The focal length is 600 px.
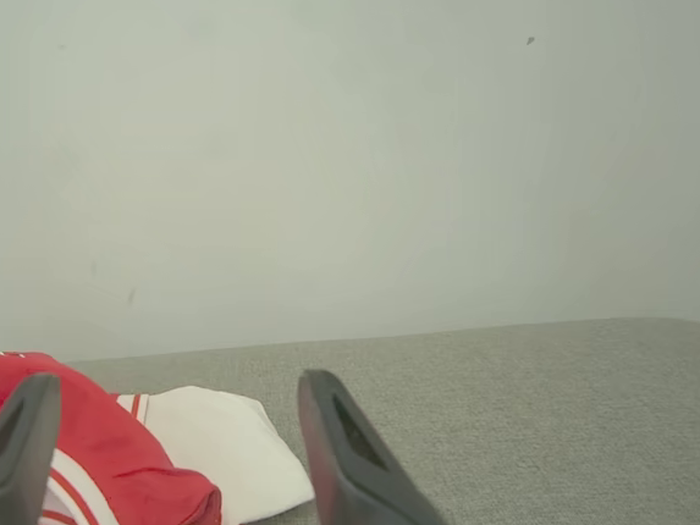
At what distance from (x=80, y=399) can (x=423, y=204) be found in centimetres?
42.8

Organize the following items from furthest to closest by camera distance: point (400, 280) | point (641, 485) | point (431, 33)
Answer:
1. point (400, 280)
2. point (431, 33)
3. point (641, 485)

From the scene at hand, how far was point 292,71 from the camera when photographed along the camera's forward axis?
0.56 m

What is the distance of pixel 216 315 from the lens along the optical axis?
604 mm

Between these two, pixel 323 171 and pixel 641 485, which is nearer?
pixel 641 485

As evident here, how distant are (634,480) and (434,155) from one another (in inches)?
14.23

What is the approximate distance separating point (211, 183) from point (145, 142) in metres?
0.07

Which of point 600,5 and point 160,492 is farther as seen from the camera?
point 600,5

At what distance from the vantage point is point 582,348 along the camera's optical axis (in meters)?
0.45

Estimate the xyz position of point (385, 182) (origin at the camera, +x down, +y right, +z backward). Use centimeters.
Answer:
(-7.2, 3.0, -59.7)

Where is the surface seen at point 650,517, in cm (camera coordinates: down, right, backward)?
(11.2, 13.1, -27.7)

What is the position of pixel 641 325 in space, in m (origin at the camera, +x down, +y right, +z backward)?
(0.052, 0.221, -0.517)

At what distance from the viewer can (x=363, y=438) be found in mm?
92

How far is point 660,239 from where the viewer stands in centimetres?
64.7

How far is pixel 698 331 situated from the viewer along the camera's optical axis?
51.2cm

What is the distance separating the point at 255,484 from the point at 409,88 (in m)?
0.42

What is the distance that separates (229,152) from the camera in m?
0.57

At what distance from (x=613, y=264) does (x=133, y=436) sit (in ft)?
1.79

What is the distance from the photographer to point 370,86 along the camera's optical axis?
1.886 ft

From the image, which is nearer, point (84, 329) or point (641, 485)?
point (641, 485)

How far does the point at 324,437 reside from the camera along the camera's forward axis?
0.306ft

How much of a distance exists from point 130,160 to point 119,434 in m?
0.39

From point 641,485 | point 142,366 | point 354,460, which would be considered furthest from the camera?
point 142,366
